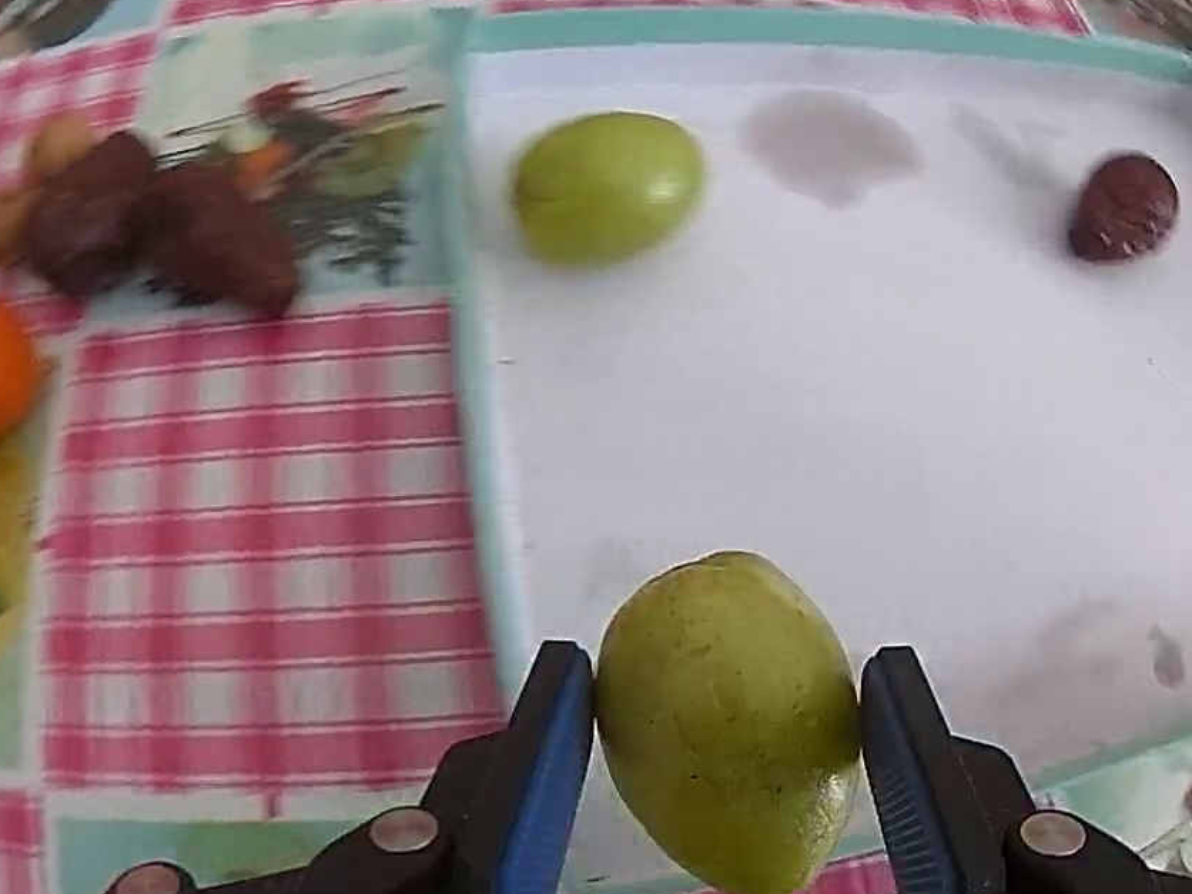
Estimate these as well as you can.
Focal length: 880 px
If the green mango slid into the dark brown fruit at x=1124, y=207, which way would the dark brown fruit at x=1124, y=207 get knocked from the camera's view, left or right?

right

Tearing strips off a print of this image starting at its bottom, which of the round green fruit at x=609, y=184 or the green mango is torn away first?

the green mango

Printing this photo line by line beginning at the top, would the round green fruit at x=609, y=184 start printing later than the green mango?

no

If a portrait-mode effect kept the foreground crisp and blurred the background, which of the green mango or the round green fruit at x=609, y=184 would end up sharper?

the green mango

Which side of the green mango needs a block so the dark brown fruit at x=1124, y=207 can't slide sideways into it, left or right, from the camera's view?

right

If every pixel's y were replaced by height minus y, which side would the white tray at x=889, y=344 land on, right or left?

right

